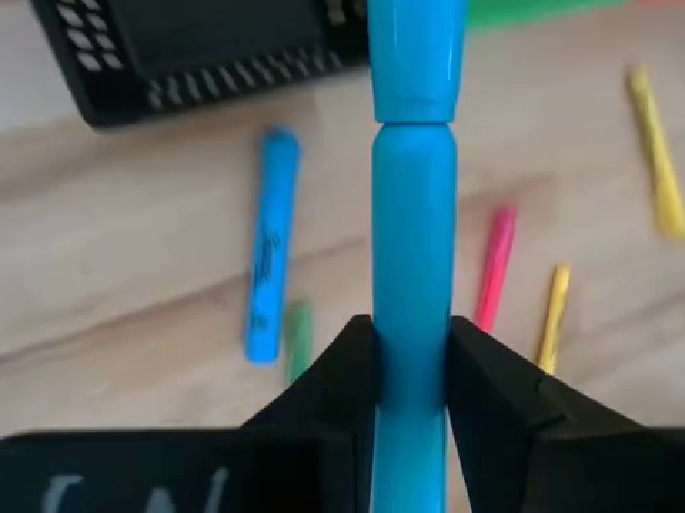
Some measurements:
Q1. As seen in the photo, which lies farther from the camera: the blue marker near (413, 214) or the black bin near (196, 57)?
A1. black bin

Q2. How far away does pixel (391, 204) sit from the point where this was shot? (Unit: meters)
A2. 0.086

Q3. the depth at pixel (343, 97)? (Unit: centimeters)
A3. 22.8

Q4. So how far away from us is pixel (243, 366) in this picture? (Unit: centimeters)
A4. 26.6

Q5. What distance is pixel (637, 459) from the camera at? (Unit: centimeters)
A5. 3.8

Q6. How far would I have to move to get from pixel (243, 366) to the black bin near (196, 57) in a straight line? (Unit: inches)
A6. 6.4

